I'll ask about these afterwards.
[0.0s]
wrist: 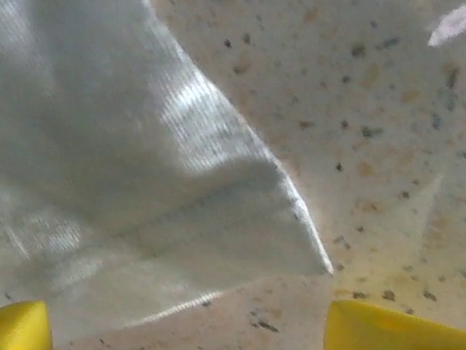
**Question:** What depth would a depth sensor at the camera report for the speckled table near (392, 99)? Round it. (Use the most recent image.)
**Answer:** Roughly 7 cm.

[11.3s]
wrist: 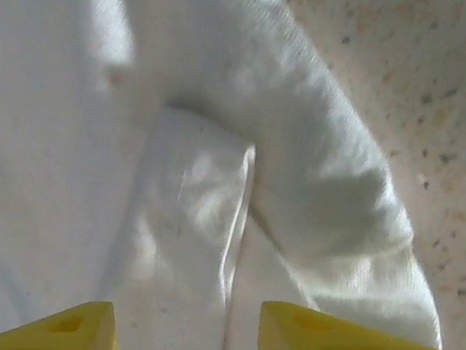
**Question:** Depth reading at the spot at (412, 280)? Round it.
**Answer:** Roughly 12 cm.

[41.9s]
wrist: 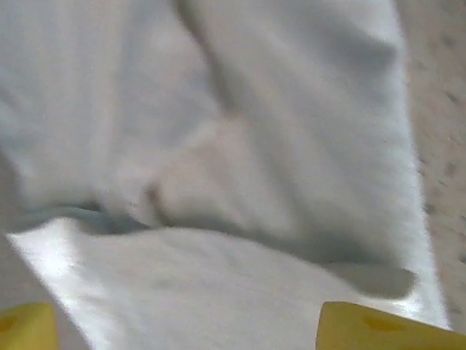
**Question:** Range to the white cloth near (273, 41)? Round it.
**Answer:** Roughly 14 cm.

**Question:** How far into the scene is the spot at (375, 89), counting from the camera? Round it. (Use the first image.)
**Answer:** Roughly 7 cm.

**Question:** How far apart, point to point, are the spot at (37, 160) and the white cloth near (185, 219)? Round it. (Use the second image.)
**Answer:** Roughly 6 cm.

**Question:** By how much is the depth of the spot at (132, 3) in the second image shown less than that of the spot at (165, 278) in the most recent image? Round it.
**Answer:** 14 cm.

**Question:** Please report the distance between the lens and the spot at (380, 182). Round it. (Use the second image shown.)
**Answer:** Roughly 11 cm.

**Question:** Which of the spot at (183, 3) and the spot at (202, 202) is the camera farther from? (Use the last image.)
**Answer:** The spot at (202, 202).

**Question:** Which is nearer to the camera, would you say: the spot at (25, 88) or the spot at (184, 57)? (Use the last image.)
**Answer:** The spot at (184, 57).

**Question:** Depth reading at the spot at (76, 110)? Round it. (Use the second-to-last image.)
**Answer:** Roughly 13 cm.

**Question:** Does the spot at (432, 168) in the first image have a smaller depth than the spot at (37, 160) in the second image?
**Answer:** Yes.

